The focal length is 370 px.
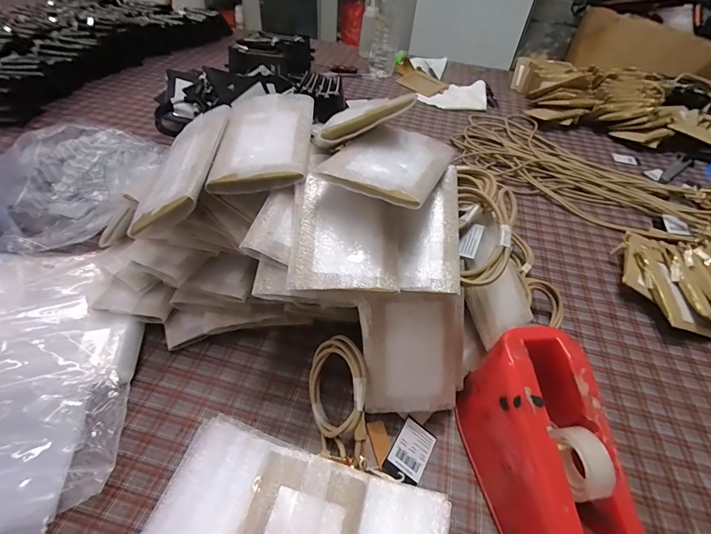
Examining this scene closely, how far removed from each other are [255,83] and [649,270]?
2.085 feet

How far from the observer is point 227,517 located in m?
0.241

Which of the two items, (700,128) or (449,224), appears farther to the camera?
(700,128)

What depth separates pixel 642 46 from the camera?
4.440ft

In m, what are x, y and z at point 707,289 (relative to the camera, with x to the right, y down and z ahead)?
(0.403, 0.026, 0.419)

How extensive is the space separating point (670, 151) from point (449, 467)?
80.5cm

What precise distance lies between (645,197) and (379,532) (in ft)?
2.159

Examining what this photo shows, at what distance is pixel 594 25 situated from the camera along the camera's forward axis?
54.87 inches

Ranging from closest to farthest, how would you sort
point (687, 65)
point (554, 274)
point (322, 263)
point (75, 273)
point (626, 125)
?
point (322, 263) < point (75, 273) < point (554, 274) < point (626, 125) < point (687, 65)

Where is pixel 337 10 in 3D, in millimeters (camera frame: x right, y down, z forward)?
(-84, -1205, 1715)

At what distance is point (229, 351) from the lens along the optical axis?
35.9cm

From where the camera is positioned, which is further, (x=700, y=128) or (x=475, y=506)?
(x=700, y=128)

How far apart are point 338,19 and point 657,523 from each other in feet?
6.621

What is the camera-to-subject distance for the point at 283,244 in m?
0.262

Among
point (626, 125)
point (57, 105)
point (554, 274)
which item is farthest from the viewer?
point (626, 125)

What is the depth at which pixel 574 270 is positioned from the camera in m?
0.487

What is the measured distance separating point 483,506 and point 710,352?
335 millimetres

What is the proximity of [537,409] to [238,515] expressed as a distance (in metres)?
0.213

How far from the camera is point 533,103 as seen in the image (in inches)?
32.90

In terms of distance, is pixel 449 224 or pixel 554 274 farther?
pixel 554 274

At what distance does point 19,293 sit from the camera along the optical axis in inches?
14.26

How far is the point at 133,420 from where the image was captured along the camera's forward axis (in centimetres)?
30.4

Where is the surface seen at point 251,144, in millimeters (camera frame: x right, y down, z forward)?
(-83, -98, 291)
